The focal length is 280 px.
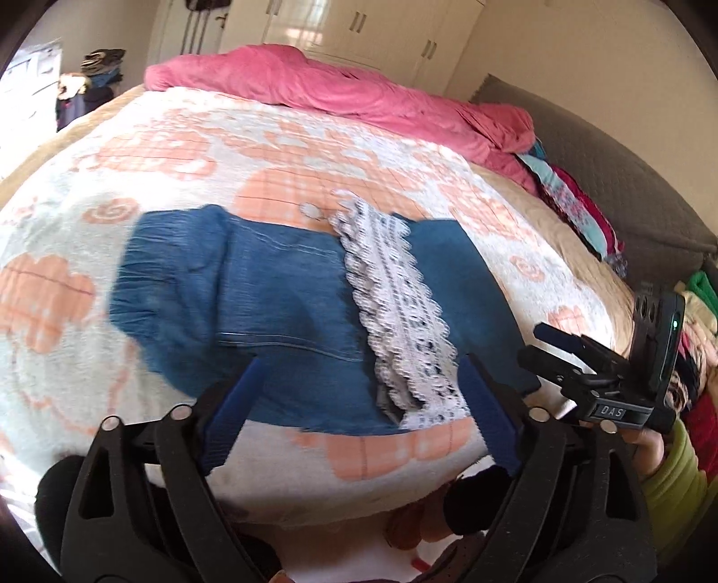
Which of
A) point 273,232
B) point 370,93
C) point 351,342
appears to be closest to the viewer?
point 351,342

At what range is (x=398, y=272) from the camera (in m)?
0.234

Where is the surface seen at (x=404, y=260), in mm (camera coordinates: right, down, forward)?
(41, -24, 253)

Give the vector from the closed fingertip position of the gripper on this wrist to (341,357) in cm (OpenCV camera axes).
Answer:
(-1.1, 1.0, 3.9)

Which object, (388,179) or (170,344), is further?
(388,179)

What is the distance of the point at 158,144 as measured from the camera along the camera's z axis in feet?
0.992

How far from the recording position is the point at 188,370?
0.119m

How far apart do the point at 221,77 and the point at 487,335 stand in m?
0.873

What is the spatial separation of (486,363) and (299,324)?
0.535ft

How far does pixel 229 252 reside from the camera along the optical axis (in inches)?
6.42

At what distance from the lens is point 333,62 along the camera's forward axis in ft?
6.446

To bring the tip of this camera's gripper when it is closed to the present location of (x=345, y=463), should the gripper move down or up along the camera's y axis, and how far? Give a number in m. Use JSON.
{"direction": "down", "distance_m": 0.079}

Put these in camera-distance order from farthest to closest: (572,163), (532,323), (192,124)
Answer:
(572,163)
(192,124)
(532,323)

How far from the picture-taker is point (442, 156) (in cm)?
75.1

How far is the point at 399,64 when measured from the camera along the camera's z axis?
2091 mm

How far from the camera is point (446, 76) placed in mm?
2246

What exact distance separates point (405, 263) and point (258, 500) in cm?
22.4

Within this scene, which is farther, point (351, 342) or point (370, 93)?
point (370, 93)

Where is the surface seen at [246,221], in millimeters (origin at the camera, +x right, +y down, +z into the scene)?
(-90, -51, 203)

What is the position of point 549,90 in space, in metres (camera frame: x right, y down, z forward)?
(1.412, -1.459, 1.284)

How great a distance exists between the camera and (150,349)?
117 mm

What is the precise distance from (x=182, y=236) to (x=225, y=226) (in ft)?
0.117

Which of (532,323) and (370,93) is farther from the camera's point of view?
(370,93)

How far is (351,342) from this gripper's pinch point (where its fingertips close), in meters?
0.051

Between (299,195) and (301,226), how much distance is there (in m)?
0.066

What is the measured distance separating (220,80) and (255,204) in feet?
2.078

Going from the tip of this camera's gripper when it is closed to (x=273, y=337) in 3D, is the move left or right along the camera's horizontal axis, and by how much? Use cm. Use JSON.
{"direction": "left", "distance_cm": 4.9}
